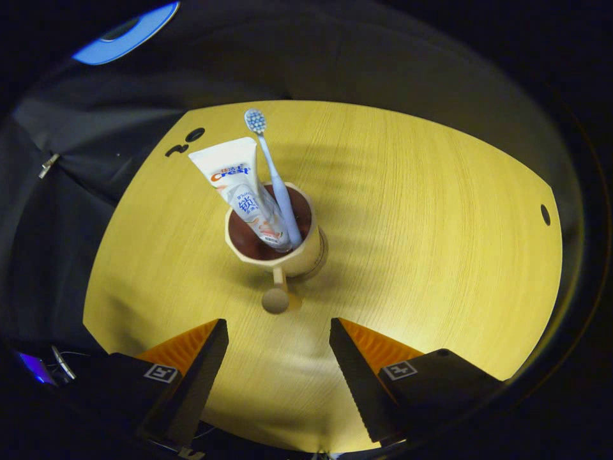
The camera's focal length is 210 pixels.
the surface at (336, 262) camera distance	0.250 meters.
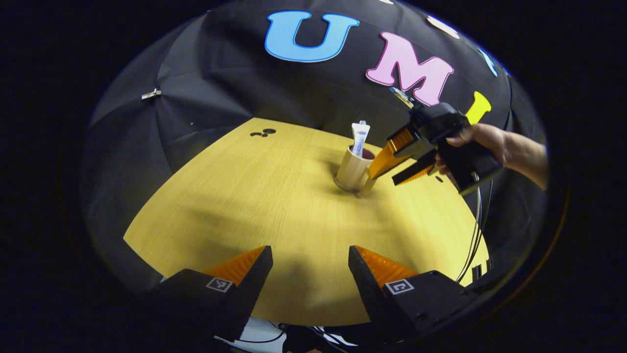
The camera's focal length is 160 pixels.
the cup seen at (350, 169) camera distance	0.374 meters.
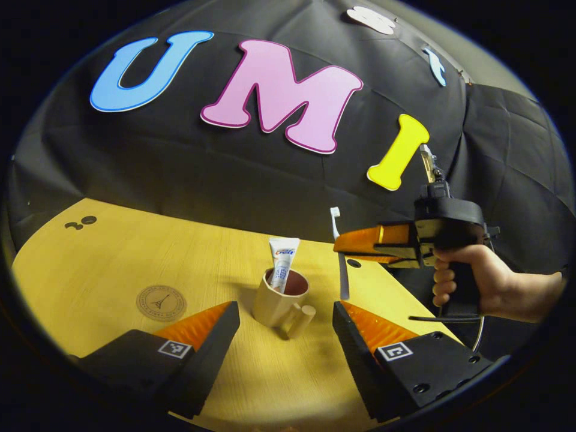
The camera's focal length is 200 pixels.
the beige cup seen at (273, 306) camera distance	0.255 meters.
